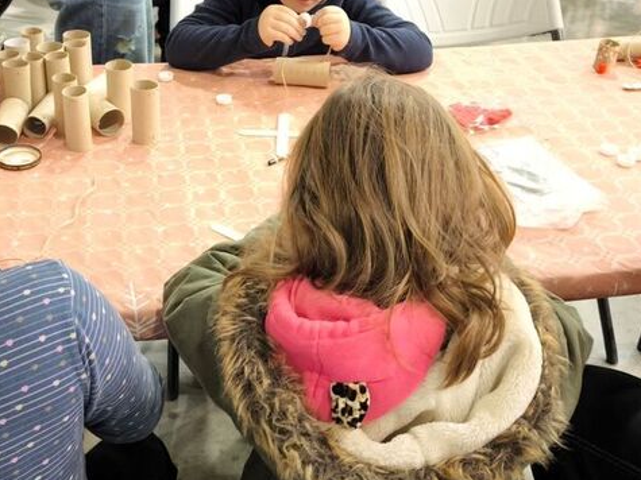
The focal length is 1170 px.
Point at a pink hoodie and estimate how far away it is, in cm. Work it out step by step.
Pixel: (352, 347)
Endpoints: (266, 324), (429, 367)
Apparent size = √((429 - 266)² + (367 - 324)²) = 169 px
Actual size ≈ 17.2 cm
Distance = focal length × actual size / apparent size = 1170 × 17.2 / 169 = 119.1 cm
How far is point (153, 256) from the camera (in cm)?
146.2
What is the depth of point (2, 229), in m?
1.50
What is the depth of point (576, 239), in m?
1.49
